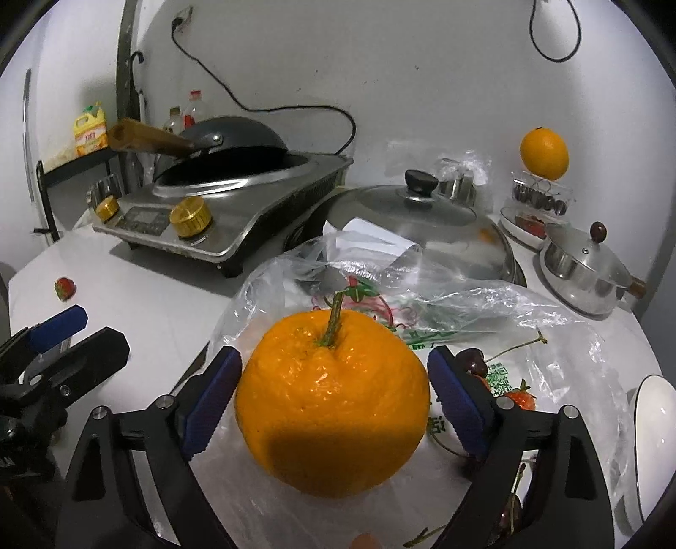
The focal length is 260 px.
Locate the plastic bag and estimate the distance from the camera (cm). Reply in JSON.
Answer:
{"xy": [527, 320], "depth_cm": 14.7}

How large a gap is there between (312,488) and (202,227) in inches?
8.32

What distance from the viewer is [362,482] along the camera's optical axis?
0.079m

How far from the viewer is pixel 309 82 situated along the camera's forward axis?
1.577 ft

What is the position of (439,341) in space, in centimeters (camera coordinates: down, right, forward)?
(5.3, 8.5, 19.4)

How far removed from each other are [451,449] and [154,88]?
1.168 metres

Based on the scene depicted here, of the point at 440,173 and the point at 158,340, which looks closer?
the point at 158,340

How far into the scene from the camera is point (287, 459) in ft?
0.256

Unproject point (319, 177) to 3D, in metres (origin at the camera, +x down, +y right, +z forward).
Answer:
(-0.135, -0.020, 0.339)

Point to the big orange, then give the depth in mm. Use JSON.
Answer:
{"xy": [332, 400], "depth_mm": 79}

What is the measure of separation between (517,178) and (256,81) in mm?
633

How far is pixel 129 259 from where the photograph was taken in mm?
308

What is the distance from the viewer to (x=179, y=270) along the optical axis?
28.3cm

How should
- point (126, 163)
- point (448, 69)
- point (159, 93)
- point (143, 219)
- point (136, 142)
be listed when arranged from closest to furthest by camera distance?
point (136, 142)
point (143, 219)
point (448, 69)
point (159, 93)
point (126, 163)

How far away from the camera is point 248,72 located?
1.636 feet

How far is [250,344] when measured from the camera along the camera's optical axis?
0.405 feet

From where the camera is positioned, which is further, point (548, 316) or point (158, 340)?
point (158, 340)

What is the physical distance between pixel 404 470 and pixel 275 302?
12.5 centimetres

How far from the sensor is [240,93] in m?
0.536
